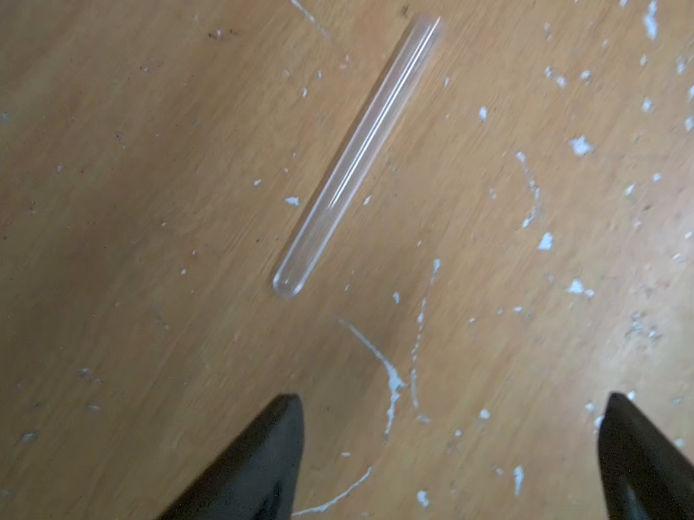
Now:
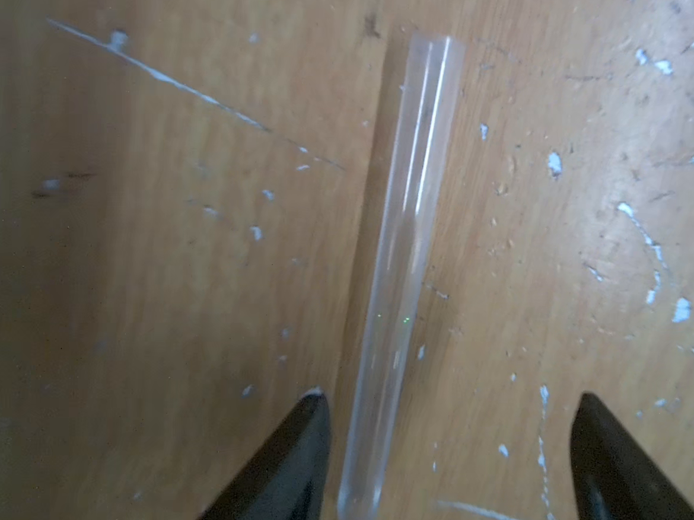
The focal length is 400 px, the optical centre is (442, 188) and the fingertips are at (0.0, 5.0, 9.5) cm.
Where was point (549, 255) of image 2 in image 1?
[465, 168]
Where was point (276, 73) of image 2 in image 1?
[349, 18]
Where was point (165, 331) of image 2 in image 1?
[232, 127]
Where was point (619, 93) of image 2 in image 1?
[531, 87]
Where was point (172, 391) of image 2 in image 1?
[218, 165]
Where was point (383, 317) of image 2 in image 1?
[352, 167]
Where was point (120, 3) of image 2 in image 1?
out of view
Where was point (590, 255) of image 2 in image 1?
[491, 178]
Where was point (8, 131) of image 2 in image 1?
[214, 3]
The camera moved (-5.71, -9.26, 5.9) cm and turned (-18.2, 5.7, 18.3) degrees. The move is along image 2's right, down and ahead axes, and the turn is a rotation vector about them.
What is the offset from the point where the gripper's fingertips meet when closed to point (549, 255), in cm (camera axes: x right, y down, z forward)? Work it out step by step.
In image 1: (465, 168)
Lens distortion: small
Without the rotation = (465, 168) rotated by (18.2, -5.7, -18.3) degrees = (396, 36)
Disparity in y = 36 - 255 = -219 px
Pixels from centre = 36 - 188 = -152 px
Depth = (focal length * move down - pixels from centre * move ahead) / disparity = (400 * (-9.26) - (-152) * 5.9) / (-219) = (-3704 - (-896.8)) / (-219) = -2807.2 / (-219) = 12.8 cm
Right of the camera = (x - centre x) * depth / focal length = (549 - 442) * 12.8 / 400 = 3.4 cm
Down from the camera = (y - centre y) * depth / focal length = (255 - 188) * 12.8 / 400 = 2.1 cm
Offset = (right, down, depth) - fingertips = (3.4, 2.1, 12.8) - (0.0, 5.0, 9.5) = (3.4, -2.9, 3.3) cm
Would the fingertips close on that exact spot? no
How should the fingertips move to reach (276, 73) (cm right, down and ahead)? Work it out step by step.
In image 1: (349, 18)
Lens distortion: small, but non-square pixels can throw off triangulation
Depth by eye ~ 11.4 cm
Right of the camera ~ -4.8 cm
Down from the camera ~ -3.1 cm
Offset = (right, down, depth) - fingertips = (-4.8, -3.1, 11.4) - (0.0, 5.0, 9.5) = (-4.8, -8.1, 1.9) cm
Would the fingertips close on that exact spot? no
